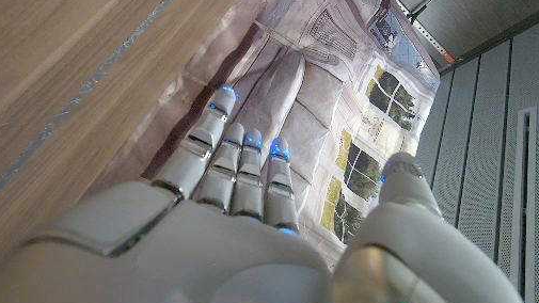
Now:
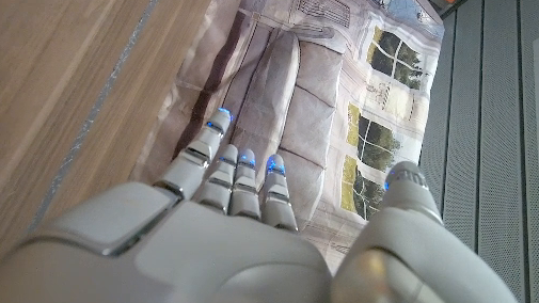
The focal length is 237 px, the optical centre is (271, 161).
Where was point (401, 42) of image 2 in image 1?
[400, 84]
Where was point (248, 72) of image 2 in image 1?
[253, 78]
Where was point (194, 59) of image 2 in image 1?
[204, 55]
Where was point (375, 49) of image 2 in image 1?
[374, 85]
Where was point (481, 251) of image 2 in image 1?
hidden
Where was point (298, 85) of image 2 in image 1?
[297, 101]
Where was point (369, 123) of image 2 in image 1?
[359, 151]
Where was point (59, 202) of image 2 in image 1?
[46, 150]
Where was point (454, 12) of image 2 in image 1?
[451, 72]
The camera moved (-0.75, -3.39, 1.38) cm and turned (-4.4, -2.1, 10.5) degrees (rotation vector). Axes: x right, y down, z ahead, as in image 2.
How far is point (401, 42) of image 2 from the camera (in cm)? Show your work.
Match in image 1: (400, 84)
Lens distortion: small, but non-square pixels can throw off triangulation
Estimated depth ≈ 92.7 cm
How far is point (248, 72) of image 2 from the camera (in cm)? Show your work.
Match in image 1: (253, 78)
Lens distortion: small, but non-square pixels can throw off triangulation
Estimated depth ≈ 67.1 cm
